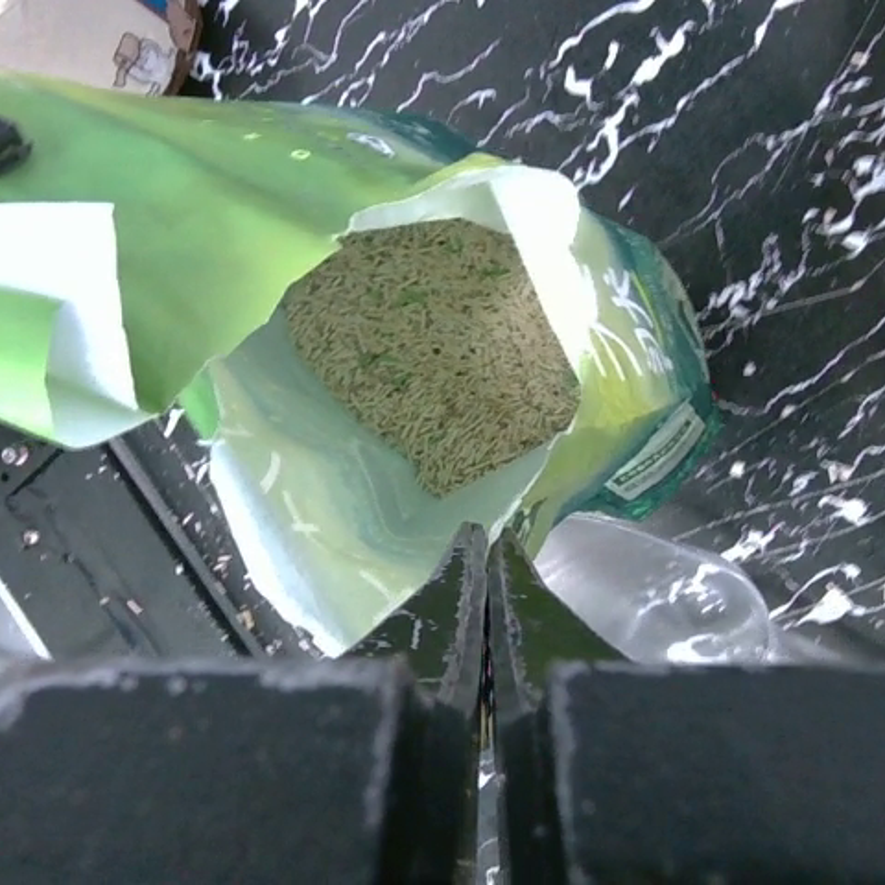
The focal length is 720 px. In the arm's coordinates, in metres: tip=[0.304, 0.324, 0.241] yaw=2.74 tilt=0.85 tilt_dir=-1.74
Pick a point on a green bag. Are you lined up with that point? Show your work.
Green bag: pixel (104, 284)
Going straight down, the gripper lands at: (606, 468)
Offset right in the image ≈ -0.038 m
Offset up in the image ≈ 0.045 m
Image right, in the arm's axes = (cos(yaw), sin(yaw)) = (cos(2.74), sin(2.74)) = (-0.920, 0.391)
Image up, in the arm's axes = (-sin(yaw), cos(yaw)) = (-0.391, -0.920)
Move = offset right × image right + offset up × image up = -0.038 × (-0.920, 0.391) + 0.045 × (-0.391, -0.920) = (0.017, -0.056) m
Goal = tip + move = (0.304, 0.324) + (0.017, -0.056) = (0.321, 0.268) m
Length of the move = √(0.017² + (-0.056)²) = 0.059 m
Lined up (within 0.02 m)? 0.059 ≥ 0.02, so no
